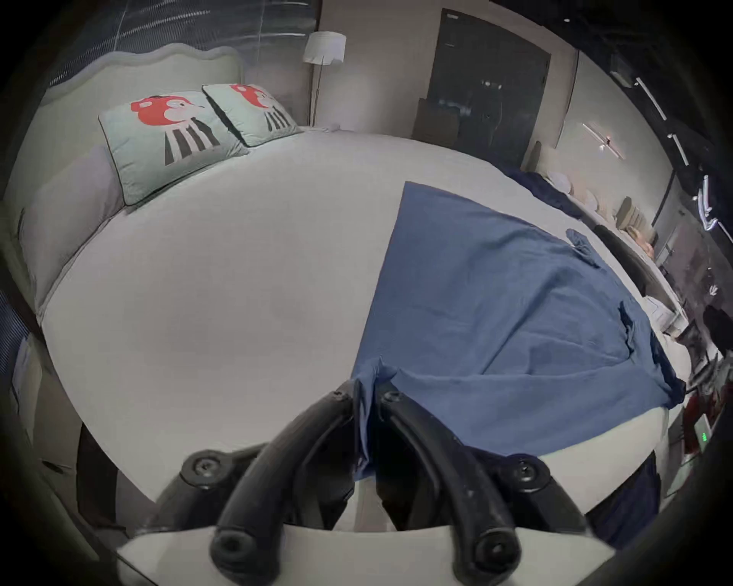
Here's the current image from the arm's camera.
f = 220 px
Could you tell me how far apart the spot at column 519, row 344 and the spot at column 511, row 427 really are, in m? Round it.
Looks like 0.07 meters.
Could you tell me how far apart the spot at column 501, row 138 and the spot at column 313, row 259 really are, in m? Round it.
Looks like 3.18 meters.
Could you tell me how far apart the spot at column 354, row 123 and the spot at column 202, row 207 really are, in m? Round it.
Looks like 2.62 meters.
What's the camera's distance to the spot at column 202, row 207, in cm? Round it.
Its depth is about 28 centimeters.
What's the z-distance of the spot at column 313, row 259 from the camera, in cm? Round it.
Roughly 21 centimeters.
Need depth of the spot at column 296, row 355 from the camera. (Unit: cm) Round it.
The camera is 14 centimeters from the spot at column 296, row 355.
